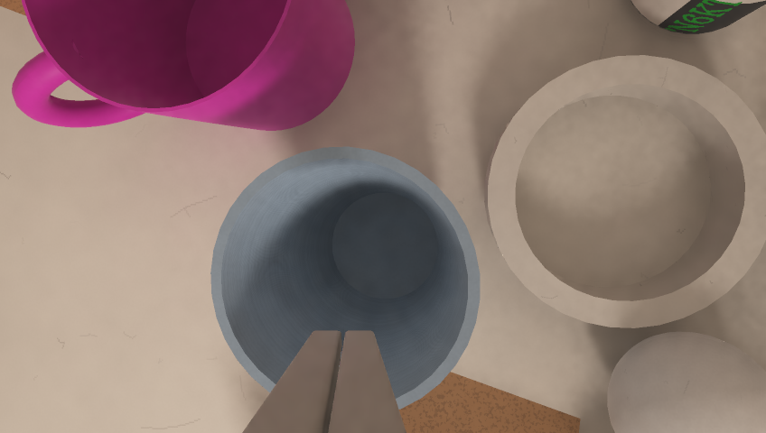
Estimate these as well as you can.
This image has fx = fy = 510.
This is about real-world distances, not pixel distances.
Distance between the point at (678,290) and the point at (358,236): 0.120 metres
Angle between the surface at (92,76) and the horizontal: 88°
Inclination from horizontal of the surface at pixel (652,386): 56°
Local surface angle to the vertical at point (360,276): 90°
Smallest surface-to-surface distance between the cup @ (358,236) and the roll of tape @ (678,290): 0.015 metres
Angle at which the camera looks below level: 81°
